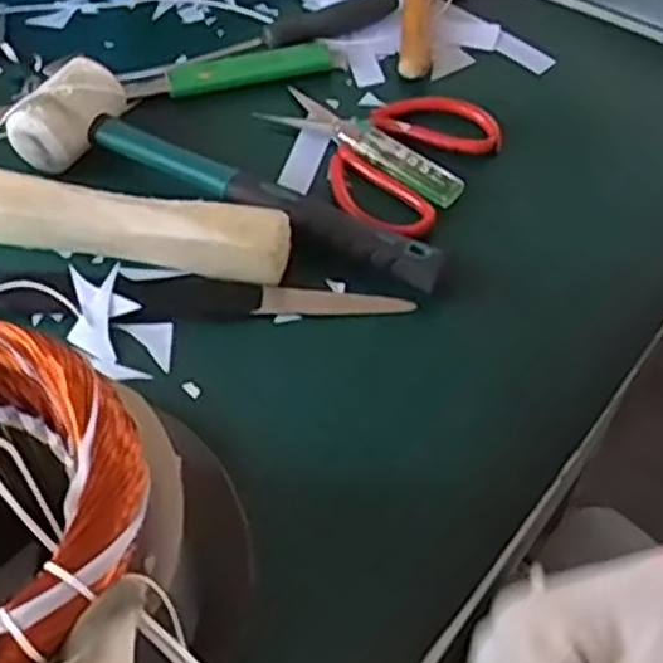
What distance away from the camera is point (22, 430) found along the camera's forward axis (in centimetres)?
31.7

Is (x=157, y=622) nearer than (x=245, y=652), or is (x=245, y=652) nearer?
(x=157, y=622)

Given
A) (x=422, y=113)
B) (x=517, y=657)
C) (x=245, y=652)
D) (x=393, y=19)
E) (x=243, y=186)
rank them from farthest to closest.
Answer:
1. (x=393, y=19)
2. (x=422, y=113)
3. (x=243, y=186)
4. (x=245, y=652)
5. (x=517, y=657)

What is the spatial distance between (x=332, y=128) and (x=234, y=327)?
0.165 metres

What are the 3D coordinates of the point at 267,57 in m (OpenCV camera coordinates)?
(-0.046, -0.195, 0.603)

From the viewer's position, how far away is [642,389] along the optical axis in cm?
134.4

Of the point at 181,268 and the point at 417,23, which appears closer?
the point at 181,268

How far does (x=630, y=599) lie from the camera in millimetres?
254

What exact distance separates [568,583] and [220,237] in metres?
0.276

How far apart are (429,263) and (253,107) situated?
7.30 inches

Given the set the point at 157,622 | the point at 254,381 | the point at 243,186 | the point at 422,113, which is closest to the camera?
the point at 157,622

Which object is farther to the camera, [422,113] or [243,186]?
[422,113]

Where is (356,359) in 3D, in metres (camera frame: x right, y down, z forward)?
(0.014, 0.015, 0.480)

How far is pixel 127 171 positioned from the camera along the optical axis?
1.764 ft

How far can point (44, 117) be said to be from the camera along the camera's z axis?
51.3 cm

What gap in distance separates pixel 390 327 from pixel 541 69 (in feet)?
0.821

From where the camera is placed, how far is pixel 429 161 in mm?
540

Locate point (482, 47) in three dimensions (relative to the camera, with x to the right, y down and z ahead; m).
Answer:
(0.109, -0.206, 0.619)

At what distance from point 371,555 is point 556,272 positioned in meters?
0.215

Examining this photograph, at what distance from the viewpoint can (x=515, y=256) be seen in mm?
537

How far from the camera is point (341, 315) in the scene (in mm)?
490

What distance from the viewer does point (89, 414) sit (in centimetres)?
28.6

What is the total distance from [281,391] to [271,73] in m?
0.252
